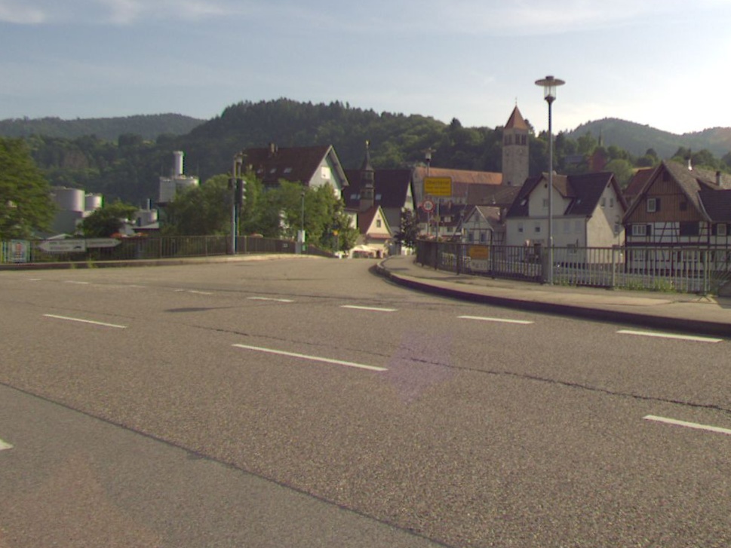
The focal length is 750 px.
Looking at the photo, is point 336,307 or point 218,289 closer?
point 336,307

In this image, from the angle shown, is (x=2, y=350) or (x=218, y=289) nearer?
(x=2, y=350)

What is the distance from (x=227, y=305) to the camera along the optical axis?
15.9 meters

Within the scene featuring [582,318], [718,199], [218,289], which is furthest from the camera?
[718,199]

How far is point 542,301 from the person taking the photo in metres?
13.3

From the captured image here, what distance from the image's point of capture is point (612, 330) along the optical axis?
10.5 metres

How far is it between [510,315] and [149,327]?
5.74 m

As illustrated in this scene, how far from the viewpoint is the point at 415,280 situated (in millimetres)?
20247

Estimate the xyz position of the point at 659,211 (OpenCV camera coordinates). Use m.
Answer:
(29.97, -6.08, 72.94)

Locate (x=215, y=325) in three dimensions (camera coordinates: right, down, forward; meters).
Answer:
(-2.30, 0.77, 12.61)

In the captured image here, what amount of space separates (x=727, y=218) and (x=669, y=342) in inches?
2592

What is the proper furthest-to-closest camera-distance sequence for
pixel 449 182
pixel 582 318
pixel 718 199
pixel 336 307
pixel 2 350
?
pixel 718 199 → pixel 449 182 → pixel 336 307 → pixel 582 318 → pixel 2 350

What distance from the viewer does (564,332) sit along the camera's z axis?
33.4 feet

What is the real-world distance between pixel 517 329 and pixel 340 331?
2.59 meters

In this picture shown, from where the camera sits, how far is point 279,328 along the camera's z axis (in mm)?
11937

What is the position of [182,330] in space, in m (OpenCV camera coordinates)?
(-2.65, 0.80, 11.97)

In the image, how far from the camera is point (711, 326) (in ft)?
31.4

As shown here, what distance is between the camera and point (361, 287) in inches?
798

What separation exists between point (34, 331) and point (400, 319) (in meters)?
5.47

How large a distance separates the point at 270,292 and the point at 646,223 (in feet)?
210

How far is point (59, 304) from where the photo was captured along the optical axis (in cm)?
1662

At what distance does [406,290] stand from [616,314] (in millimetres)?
8515

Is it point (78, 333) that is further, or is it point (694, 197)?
point (694, 197)
